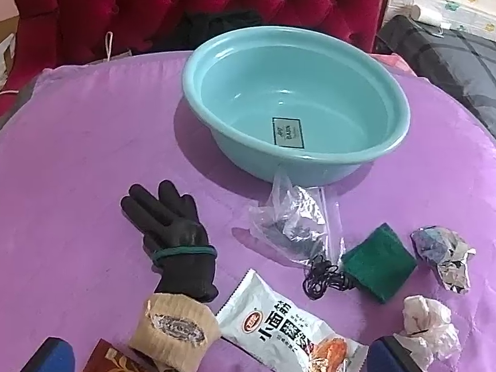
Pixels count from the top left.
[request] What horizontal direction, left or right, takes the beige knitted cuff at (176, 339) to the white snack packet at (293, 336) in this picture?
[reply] right
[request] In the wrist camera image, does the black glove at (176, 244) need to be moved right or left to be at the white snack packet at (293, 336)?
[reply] right
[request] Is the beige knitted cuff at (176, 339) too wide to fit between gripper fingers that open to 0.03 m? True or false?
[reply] true
